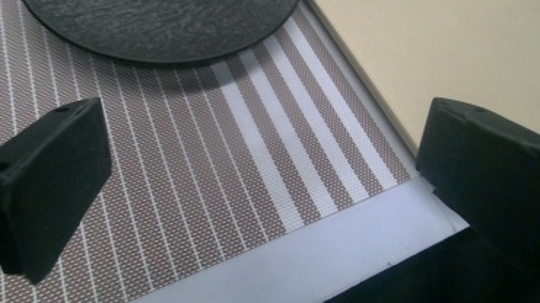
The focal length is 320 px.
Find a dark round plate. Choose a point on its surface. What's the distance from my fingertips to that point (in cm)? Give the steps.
Where the fingertips would meet: at (257, 124), depth ≈ 10.8 cm
Dark round plate: at (161, 2), depth ≈ 22.8 cm
Ahead = object depth − fingertip depth = 22.8 − 10.8 = 12.0 cm
Right of the fingertips ≈ -6.4 cm
Down from the fingertips ≈ -9.4 cm
Total distance = √(ahead² + right² + down²) = √(12.0² + (-6.4)² + (-9.4)²) = 16.5 cm
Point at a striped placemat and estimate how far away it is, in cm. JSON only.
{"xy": [226, 175], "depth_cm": 18.6}
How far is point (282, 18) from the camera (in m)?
0.218
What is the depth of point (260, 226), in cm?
17.6
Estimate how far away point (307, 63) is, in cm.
23.3
